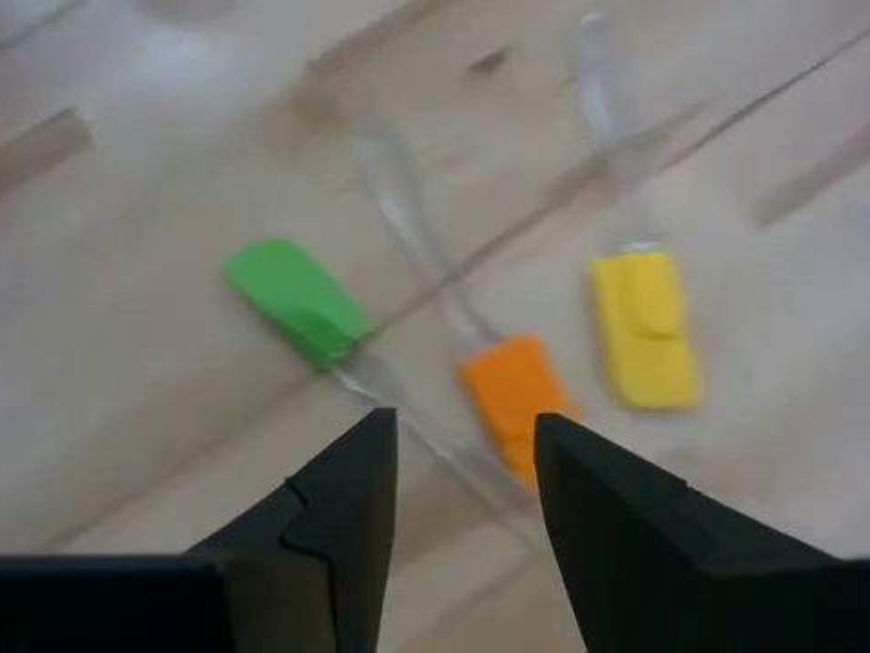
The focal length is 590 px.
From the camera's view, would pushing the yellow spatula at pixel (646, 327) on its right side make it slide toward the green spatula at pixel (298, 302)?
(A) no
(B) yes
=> B
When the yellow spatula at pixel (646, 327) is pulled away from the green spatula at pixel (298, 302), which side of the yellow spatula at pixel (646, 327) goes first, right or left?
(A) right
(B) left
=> A
